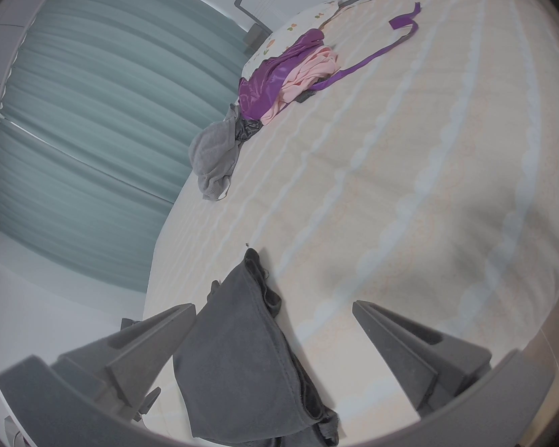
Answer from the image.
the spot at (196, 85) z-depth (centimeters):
107.6
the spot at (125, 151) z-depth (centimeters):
110.5
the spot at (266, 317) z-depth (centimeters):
16.8
